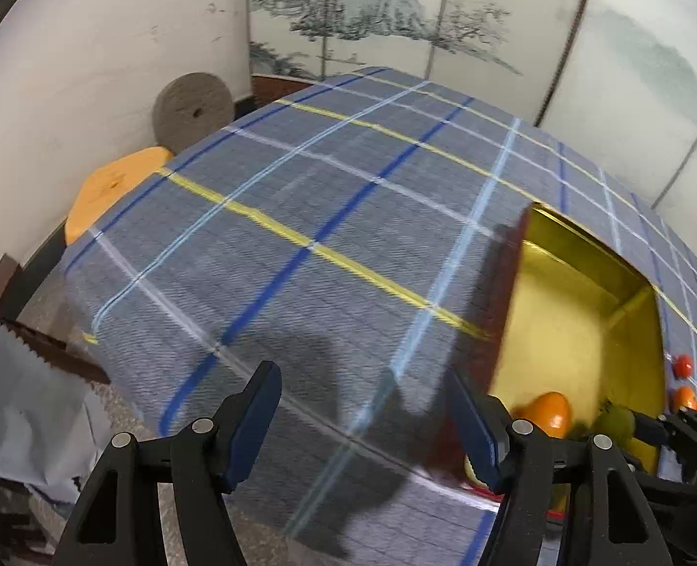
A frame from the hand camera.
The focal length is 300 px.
pixel x=491, y=69 z-depth = 0.707 m.
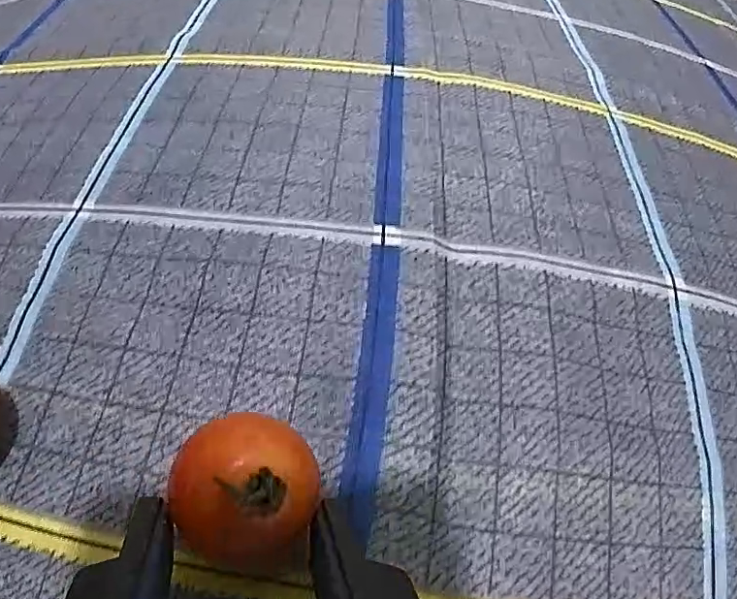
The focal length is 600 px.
pixel x=437, y=70 z-depth = 0.262 m.
